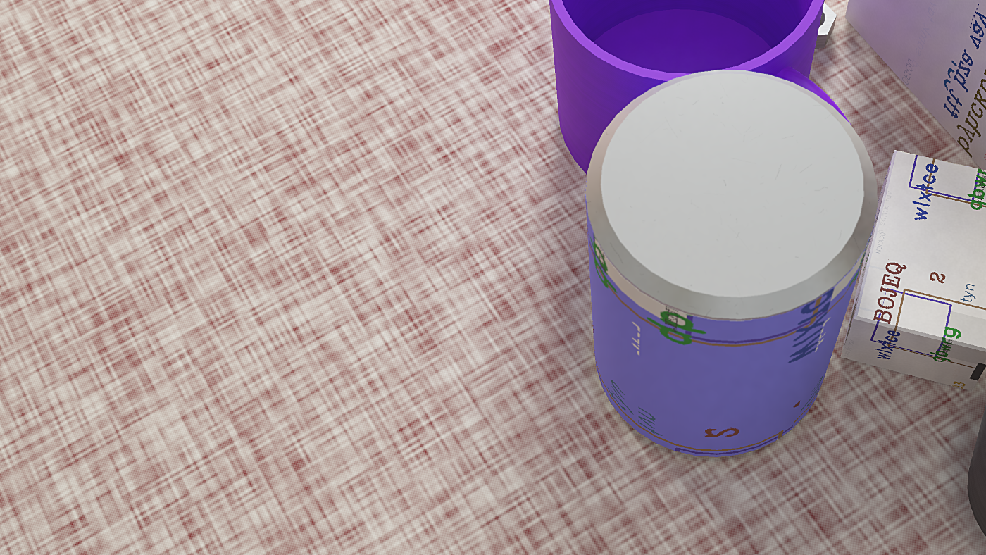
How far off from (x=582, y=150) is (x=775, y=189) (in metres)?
0.131

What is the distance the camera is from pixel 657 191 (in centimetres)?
34.6

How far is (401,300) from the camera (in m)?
0.462

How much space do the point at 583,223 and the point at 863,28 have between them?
0.413ft

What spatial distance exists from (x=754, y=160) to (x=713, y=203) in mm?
16

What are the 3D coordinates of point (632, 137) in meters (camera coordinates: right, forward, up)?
(0.036, 0.354, 0.036)

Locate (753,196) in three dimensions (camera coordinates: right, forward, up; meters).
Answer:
(0.066, 0.343, 0.020)

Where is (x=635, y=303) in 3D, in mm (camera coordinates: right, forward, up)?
(36, 348, -7)

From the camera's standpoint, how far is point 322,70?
0.509m

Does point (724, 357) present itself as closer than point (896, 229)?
Yes

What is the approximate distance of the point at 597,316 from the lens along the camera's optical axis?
39.2cm

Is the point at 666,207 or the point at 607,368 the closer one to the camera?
the point at 666,207

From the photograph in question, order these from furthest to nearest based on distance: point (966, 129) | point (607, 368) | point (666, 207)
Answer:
point (966, 129), point (607, 368), point (666, 207)

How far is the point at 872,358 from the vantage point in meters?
0.431

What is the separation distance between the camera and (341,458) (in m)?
0.438

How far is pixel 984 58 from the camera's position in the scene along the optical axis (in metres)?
0.429

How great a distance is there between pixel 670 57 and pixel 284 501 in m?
0.208

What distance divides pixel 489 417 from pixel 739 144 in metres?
0.136

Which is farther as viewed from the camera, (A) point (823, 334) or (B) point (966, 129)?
(B) point (966, 129)

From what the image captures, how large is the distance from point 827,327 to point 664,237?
56 mm

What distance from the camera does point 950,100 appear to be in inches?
18.11

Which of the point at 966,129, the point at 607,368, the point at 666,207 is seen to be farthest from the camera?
the point at 966,129

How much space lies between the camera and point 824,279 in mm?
333
